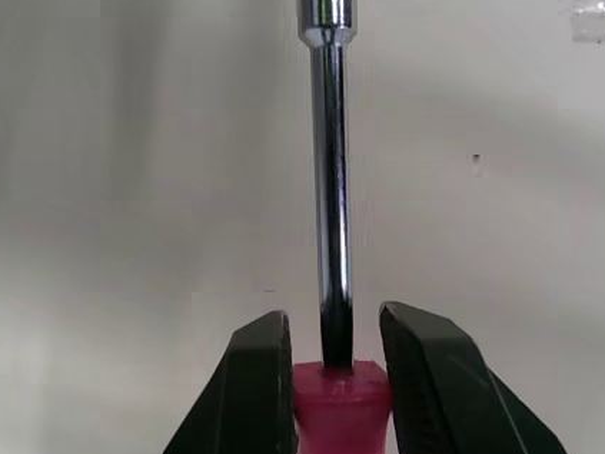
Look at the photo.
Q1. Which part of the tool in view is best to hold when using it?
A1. The coloured handle

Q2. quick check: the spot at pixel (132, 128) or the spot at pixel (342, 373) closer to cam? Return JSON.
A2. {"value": "spot at pixel (342, 373)"}

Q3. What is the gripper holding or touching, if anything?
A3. A tool's pinkish-red handle

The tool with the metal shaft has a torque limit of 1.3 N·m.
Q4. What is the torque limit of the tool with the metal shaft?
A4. Its torque limit is 1.3 N·m.

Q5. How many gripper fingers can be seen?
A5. Two

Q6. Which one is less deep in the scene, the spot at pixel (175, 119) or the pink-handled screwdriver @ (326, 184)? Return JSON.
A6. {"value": "pink-handled screwdriver @ (326, 184)"}

